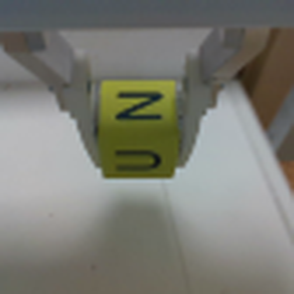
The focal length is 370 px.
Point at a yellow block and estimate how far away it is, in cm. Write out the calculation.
Location: (138, 131)
Endpoints: (99, 129), (176, 129)
Apparent span = 176 - 99 = 77 px
True span ≈ 3.7 cm
Distance = focal length * true span / apparent span = 370 * 3.7 / 77 = 17.8 cm
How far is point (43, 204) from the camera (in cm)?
22.4
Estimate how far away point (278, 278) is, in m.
0.211
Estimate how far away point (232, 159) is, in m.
0.259
